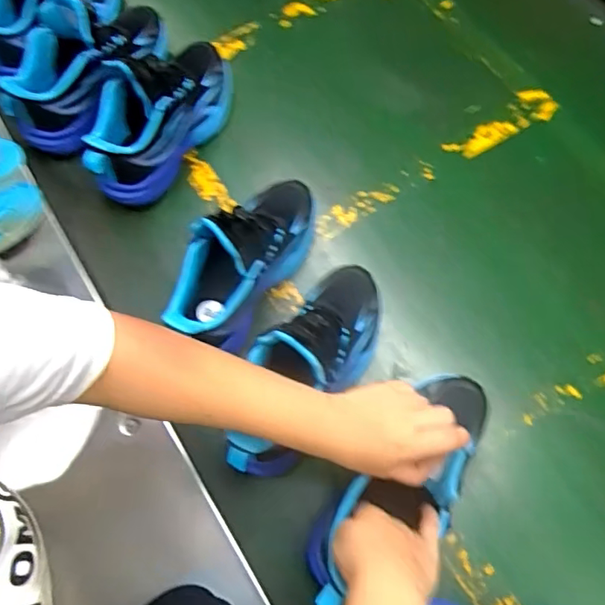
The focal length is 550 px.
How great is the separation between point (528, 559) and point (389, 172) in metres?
0.45

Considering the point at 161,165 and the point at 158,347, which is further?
the point at 161,165

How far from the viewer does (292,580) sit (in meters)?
0.52

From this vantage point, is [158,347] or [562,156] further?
[562,156]

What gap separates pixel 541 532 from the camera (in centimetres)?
54.0

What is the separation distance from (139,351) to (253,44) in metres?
0.54

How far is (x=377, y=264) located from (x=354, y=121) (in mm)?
202

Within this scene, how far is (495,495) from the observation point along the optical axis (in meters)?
0.55

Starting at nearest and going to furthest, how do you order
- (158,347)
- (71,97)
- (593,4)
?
1. (158,347)
2. (71,97)
3. (593,4)

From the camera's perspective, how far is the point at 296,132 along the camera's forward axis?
0.71 metres

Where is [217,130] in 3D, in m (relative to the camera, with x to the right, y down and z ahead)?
(-0.107, -0.217, 0.695)

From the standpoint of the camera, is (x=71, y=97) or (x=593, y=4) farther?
(x=593, y=4)

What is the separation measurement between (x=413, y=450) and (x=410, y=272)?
0.27m

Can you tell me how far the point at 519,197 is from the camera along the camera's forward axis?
25.73 inches

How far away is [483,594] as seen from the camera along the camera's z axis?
51.4 cm

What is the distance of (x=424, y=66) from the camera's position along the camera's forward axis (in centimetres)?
73.7

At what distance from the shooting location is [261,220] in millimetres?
573

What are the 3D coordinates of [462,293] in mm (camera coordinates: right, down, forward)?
(182, -10, 626)

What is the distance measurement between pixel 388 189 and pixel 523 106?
0.22m

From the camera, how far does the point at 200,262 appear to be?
1.811ft

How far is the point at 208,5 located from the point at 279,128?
0.935 feet

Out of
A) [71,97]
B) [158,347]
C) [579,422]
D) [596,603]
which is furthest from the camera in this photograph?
[71,97]

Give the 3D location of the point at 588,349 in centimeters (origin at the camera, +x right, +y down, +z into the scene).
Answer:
(30.9, 5.0, 59.5)
